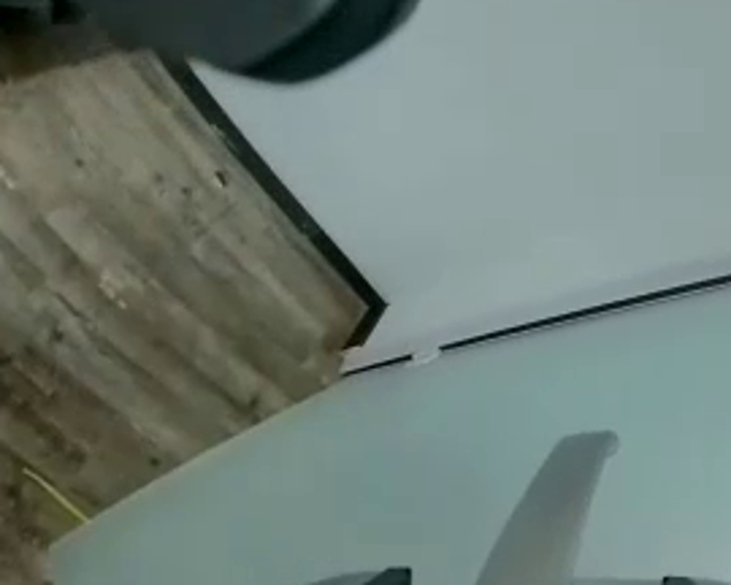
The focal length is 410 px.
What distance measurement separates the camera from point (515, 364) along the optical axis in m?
0.757

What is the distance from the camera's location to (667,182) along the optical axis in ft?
2.171

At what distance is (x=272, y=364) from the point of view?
1114 mm

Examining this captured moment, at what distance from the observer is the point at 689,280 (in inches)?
23.32

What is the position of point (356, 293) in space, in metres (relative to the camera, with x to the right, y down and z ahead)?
(-0.030, 0.004, 1.333)

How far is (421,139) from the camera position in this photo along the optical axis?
0.940 m

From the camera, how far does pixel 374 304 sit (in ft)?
4.304

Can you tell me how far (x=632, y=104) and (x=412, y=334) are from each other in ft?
2.471

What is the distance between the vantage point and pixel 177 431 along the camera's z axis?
92.2 cm

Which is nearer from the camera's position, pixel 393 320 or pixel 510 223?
pixel 510 223

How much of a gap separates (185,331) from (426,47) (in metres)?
0.791

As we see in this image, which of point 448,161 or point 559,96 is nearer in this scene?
point 559,96

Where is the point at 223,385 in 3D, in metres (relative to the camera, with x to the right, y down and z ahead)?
(-0.347, 0.210, 1.017)

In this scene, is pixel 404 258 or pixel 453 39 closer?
pixel 453 39

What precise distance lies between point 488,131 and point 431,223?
281 mm

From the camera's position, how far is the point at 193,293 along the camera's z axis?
1.031 m

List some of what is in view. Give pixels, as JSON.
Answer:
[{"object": "wooden floor", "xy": [47, 266]}, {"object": "handle", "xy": [553, 513]}]

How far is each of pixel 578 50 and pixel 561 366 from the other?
59.2 cm
